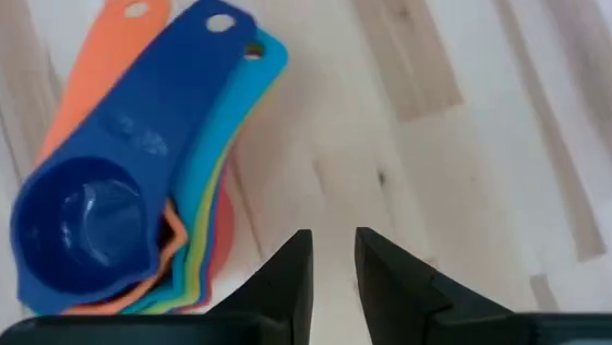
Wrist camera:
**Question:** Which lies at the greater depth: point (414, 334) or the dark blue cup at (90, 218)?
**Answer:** The dark blue cup at (90, 218).

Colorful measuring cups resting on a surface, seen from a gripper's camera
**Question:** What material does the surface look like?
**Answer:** Wood

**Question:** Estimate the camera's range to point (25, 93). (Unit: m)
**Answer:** 0.21 m.

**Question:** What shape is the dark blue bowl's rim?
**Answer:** Round

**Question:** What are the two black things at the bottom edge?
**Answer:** Gripper fingers

